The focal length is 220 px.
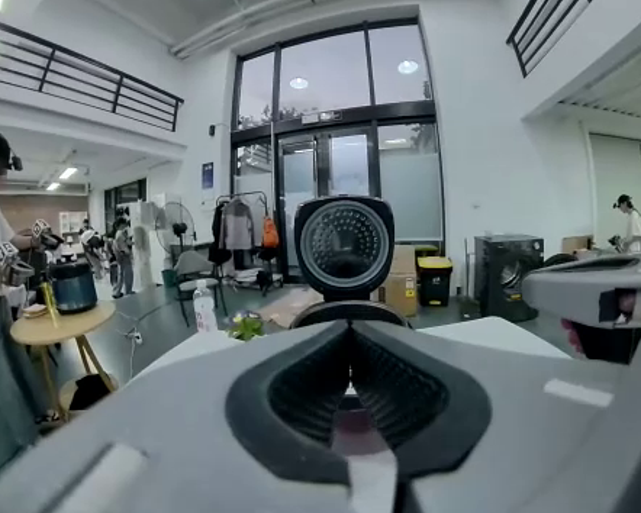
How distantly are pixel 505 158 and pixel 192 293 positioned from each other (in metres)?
4.815

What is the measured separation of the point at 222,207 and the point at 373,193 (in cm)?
229.8

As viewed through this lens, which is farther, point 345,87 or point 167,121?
point 167,121

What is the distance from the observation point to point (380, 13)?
2077 millimetres

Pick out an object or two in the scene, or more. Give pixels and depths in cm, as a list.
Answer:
- lid (342, 242): 56.6 cm

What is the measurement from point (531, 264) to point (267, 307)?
296.9 cm

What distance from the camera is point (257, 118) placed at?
3.320 meters

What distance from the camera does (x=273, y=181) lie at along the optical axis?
3.376 metres

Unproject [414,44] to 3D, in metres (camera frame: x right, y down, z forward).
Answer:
(1.403, -3.272, 2.216)

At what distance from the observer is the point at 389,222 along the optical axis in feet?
1.727

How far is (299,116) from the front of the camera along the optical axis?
3012 mm

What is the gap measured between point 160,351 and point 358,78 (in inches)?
166.65

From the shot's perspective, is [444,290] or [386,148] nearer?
[444,290]

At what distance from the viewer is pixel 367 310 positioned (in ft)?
1.766

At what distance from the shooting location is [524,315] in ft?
5.440

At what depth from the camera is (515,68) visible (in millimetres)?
1592

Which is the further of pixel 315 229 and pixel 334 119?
pixel 334 119

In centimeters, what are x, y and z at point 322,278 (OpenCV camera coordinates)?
(0.5, 6.0, 58.9)
